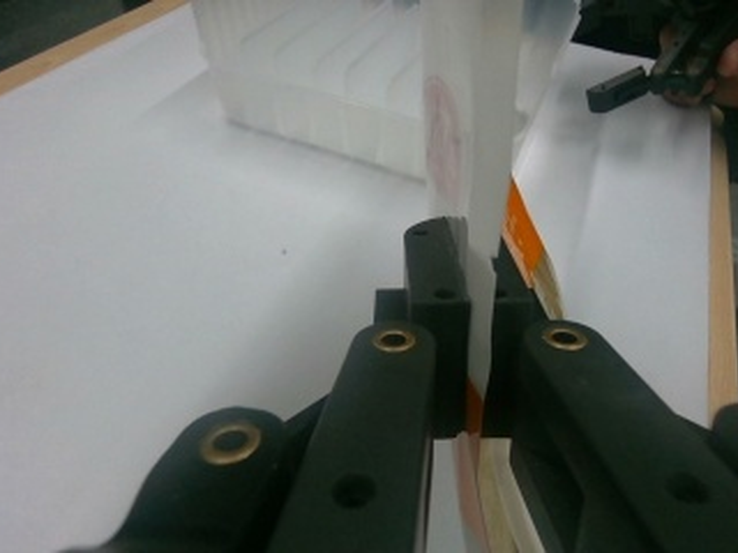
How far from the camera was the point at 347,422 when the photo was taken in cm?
6.1

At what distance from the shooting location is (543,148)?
38.3cm

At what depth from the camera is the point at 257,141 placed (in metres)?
0.36

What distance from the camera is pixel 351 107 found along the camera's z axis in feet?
1.00

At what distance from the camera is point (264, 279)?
275mm

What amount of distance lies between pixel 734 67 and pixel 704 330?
196 millimetres

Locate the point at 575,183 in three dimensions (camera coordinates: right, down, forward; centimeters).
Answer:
(15.1, -6.8, 35.2)

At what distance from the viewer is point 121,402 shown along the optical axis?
0.23 metres

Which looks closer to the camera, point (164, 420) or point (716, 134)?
point (164, 420)

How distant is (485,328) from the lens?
3.27 inches

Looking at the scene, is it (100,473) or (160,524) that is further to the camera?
(100,473)

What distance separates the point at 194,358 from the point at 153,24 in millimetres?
393

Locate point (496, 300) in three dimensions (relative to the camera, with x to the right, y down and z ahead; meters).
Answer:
(0.022, 0.004, 0.083)

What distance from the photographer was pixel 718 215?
13.01 inches

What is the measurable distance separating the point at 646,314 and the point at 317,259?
189 millimetres

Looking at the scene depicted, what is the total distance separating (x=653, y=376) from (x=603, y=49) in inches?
14.94

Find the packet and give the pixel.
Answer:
(480, 150)

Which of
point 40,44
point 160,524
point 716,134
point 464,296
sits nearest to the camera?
point 160,524
